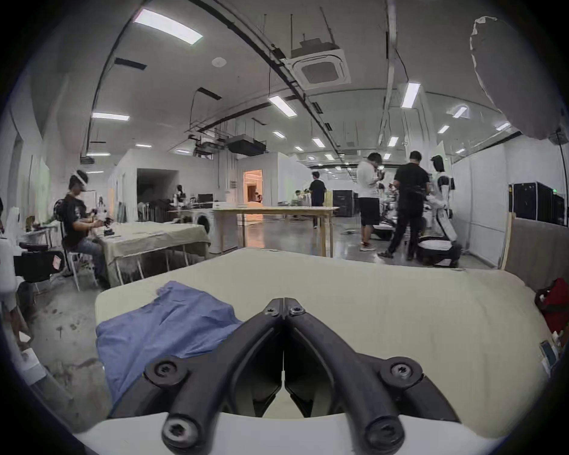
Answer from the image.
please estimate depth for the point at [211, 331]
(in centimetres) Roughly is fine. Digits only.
39
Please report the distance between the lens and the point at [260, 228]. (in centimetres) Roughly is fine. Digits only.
568
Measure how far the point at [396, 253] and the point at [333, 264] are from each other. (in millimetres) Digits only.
2124
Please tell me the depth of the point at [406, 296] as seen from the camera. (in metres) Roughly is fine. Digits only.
0.53
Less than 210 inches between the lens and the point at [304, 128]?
No.
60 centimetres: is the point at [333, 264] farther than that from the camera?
Yes.
